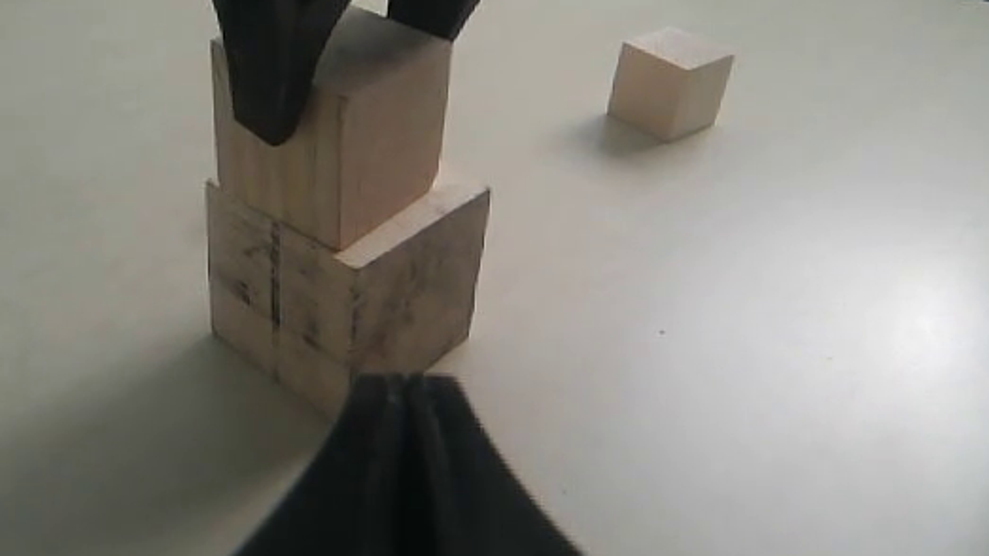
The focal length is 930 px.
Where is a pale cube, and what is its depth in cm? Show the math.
Pixel: (672, 84)
Edge pixels: (614, 68), (721, 101)
Span in pixels = √((721 − 614)² + (101 − 68)²) = 112 px
Real span ≈ 6.9 cm
Distance from the camera = focal length × real span ÷ span in pixels = 930 × 6.9 ÷ 112 = 57.3 cm
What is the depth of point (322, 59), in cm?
30.3
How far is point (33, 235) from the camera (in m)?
0.451
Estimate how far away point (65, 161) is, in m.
0.508
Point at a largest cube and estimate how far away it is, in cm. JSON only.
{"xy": [354, 282], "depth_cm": 32.1}
